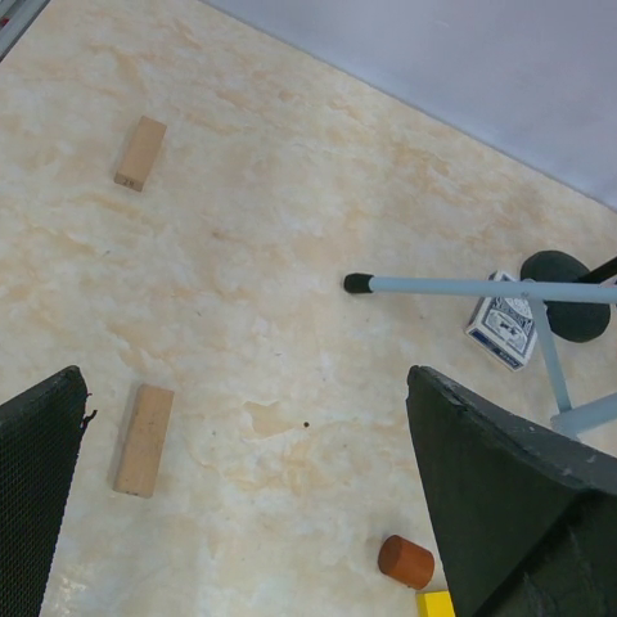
**Hey, can you tell me whether the orange cylinder near (406,559) is to the left of the gripper? Reply YES or NO.**
NO

**quick one: in the image, would the orange cylinder near (406,559) go down or up to get to the grey-blue pole near (360,283)?**
up

**Will moving the gripper forward by 20 centimetres overshoot the grey-blue pole near (360,283) at the fingertips? Reply YES or NO.**
NO

**In the photo, does the grey-blue pole near (360,283) sit to the right or to the left of the fingertips?**
right

